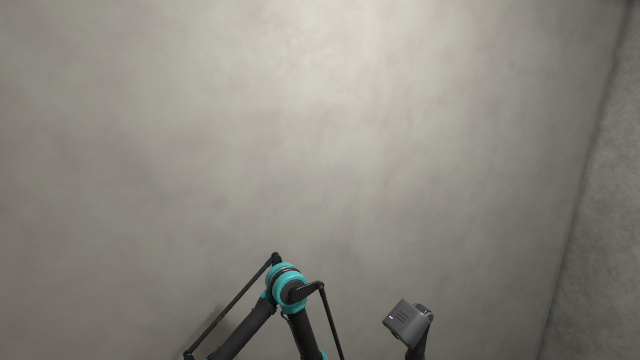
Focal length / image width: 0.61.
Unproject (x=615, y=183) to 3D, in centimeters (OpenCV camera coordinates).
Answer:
(152.9, 1.8, 203.9)

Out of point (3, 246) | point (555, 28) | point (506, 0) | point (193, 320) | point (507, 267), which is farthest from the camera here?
point (507, 267)

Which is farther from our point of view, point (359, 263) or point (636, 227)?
point (636, 227)

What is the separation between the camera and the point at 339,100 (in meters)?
1.491

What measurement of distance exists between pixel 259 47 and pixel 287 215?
0.630m

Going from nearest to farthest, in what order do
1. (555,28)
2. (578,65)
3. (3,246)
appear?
(3,246), (555,28), (578,65)

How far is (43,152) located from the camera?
3.848 feet

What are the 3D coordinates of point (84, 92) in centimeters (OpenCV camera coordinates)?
(-69.8, -25.9, 116.9)

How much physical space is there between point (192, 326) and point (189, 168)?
2.084ft

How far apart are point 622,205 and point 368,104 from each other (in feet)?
4.916

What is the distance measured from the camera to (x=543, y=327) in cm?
246.9

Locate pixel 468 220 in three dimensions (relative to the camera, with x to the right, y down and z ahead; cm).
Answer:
(73.1, 19.9, 194.0)

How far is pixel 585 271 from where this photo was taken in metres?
2.213

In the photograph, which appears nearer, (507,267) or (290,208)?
(290,208)

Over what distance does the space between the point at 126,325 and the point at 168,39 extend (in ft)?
3.312

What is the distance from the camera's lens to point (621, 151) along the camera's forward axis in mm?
2004

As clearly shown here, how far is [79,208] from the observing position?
4.116ft

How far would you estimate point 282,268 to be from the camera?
1220mm

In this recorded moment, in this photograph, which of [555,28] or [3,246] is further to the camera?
[555,28]

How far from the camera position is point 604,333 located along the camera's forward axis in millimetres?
2137

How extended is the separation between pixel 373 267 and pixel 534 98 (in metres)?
1.107

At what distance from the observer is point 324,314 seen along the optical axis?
1764 mm

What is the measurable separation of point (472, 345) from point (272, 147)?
1.689 meters
